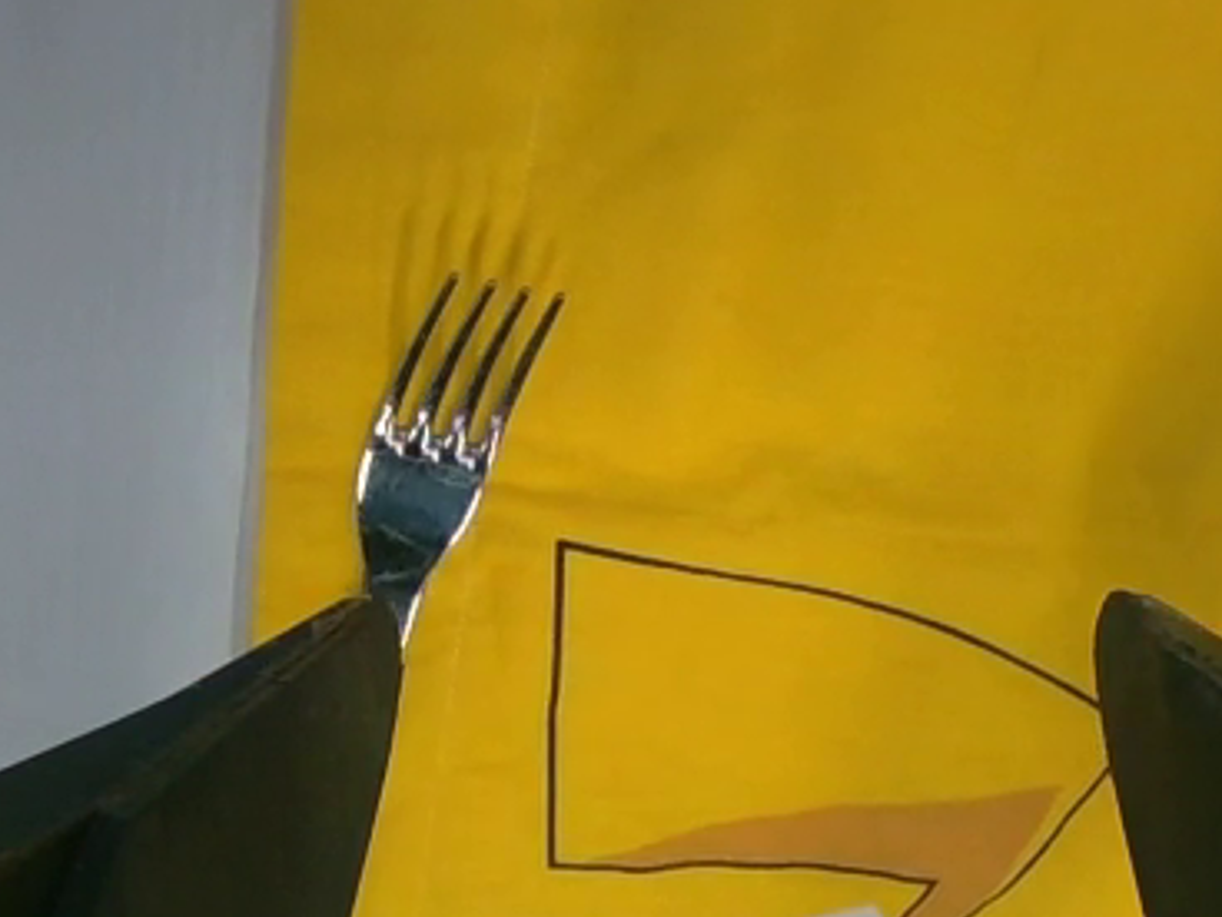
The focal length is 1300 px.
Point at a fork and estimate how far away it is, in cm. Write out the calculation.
Pixel: (426, 463)
Edge pixels: (372, 423), (485, 471)
Apparent size = √((485 − 372)² + (471 − 423)²) = 123 px
Actual size ≈ 2.4 cm
Distance = focal length × actual size / apparent size = 1300 × 2.4 / 123 = 25.4 cm
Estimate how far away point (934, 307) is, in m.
0.268
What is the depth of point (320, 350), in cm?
23.9
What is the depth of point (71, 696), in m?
0.258
